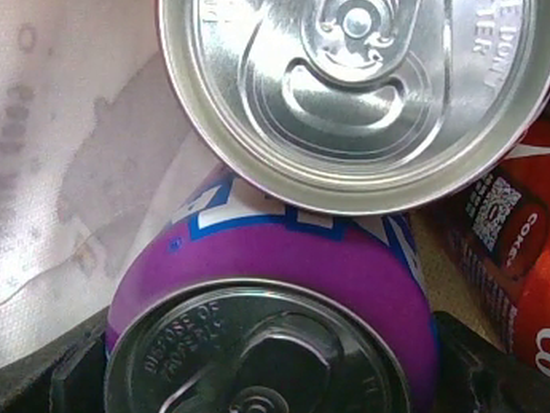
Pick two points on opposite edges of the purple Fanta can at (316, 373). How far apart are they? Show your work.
Real span ≈ 5.4 cm
Edges: (109, 319), (429, 403)
Apparent span = √((429 − 109)² + (403 − 319)²) = 331 px
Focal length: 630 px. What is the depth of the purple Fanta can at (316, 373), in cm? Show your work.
Distance = focal length × real span ÷ apparent span = 630 × 5.4 ÷ 331 = 10.3 cm
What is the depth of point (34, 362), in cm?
10.1
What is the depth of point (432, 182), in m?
0.09
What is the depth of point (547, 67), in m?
0.08
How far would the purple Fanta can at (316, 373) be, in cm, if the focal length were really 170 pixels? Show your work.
Distance = focal length × real span ÷ apparent span = 170 × 5.4 ÷ 331 = 2.8 cm
